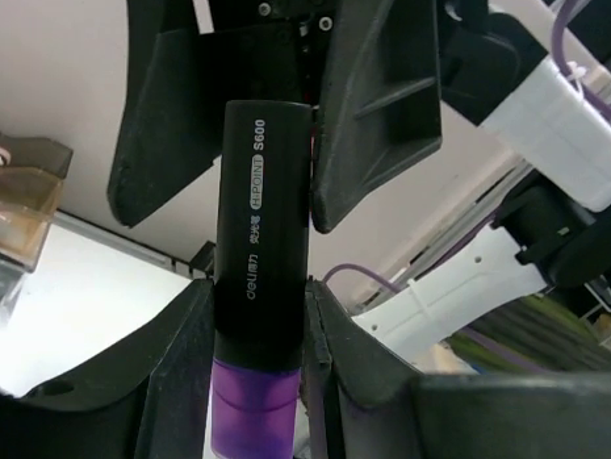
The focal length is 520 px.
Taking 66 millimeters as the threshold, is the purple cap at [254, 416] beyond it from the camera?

yes

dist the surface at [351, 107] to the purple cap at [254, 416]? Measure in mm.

around 90 millimeters

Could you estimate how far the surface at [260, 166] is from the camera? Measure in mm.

around 133 millimeters

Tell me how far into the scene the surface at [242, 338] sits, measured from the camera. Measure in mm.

around 138 millimeters

